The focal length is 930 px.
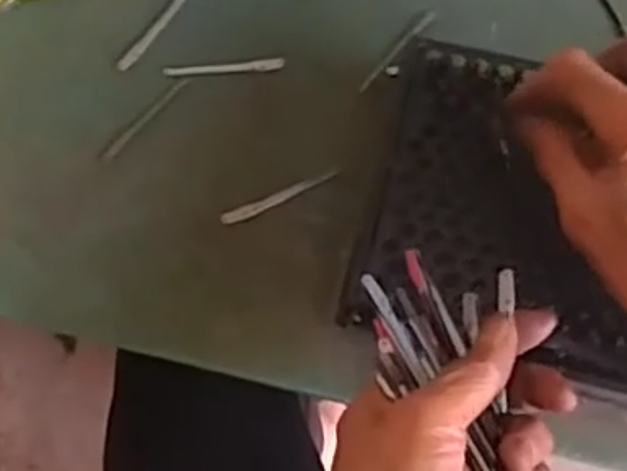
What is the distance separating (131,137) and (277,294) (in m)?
0.12

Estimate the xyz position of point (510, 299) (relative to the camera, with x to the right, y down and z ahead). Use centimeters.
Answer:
(7.8, 2.5, 37.8)

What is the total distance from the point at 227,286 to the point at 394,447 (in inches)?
7.12

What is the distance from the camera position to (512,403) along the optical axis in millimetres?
372

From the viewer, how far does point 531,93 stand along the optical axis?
0.40 meters

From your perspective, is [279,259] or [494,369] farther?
[279,259]

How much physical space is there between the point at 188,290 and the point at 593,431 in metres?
0.21

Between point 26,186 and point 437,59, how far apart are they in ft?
0.74

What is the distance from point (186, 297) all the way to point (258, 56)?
0.483 ft

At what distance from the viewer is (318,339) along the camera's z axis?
1.558 ft

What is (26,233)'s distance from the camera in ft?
1.59

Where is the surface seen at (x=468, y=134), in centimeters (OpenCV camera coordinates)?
(7.1, -4.7, 43.6)

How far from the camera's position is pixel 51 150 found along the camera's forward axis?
50.3cm

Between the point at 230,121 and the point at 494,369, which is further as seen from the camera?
the point at 230,121

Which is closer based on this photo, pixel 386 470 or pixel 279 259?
pixel 386 470

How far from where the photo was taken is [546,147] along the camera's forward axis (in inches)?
15.30

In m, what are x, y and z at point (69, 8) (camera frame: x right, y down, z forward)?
(-0.141, -0.131, 0.528)

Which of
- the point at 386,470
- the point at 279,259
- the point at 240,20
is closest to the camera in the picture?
the point at 386,470

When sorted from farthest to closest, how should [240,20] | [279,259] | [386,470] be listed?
[240,20] → [279,259] → [386,470]

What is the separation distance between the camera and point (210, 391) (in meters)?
0.56

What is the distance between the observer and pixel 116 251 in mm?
487

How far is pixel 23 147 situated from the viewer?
0.50m

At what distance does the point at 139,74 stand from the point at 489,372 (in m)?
0.27
